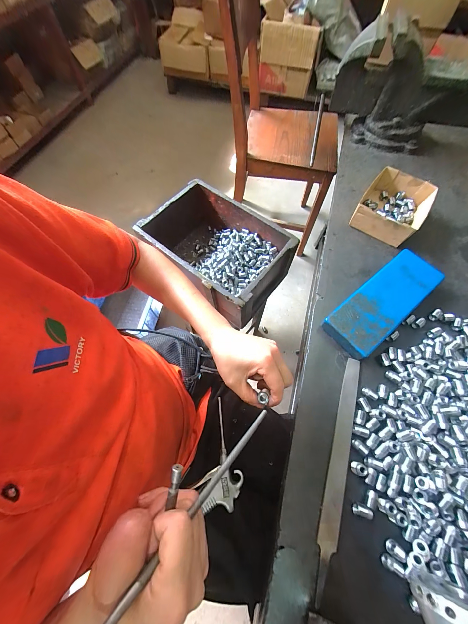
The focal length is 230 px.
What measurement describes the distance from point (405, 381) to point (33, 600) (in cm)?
47.6

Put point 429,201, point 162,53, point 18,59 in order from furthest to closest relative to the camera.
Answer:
1. point 162,53
2. point 18,59
3. point 429,201

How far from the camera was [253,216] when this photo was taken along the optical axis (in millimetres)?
610

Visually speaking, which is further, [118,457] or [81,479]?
[118,457]

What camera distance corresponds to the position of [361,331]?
0.380 metres

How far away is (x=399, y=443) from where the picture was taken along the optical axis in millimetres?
324

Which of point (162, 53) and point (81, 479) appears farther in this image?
point (162, 53)

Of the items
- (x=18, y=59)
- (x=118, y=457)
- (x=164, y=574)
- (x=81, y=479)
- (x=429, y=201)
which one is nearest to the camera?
(x=164, y=574)

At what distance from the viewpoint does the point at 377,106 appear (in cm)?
60.8

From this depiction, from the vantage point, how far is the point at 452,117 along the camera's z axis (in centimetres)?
60.8

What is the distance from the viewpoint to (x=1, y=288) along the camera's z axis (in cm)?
16.1

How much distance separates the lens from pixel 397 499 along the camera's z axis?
301 millimetres

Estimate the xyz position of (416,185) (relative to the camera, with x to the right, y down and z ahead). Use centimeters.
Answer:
(41.6, -28.8, 52.5)

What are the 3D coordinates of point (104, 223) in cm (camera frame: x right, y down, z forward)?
(-16.8, -11.5, 29.9)

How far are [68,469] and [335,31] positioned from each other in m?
2.524

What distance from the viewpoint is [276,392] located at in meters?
0.274

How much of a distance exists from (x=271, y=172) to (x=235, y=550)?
1047 mm

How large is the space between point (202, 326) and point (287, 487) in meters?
0.252

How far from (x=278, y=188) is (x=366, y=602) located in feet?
5.166

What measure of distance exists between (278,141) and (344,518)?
108.8 cm

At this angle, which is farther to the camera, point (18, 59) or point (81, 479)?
point (18, 59)

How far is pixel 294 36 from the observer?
1.433 m

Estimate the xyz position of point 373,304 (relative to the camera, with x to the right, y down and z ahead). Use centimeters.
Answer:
(24.6, -1.4, 40.4)
